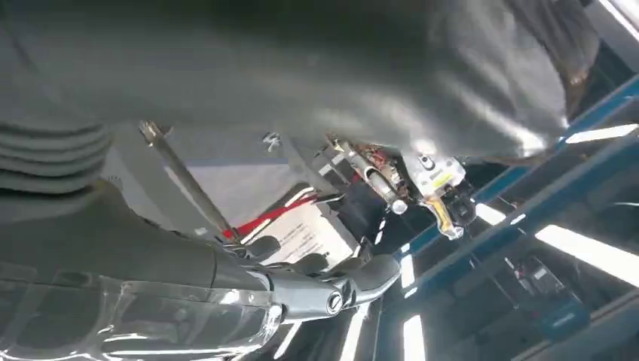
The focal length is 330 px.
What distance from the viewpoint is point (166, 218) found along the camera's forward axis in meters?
1.56
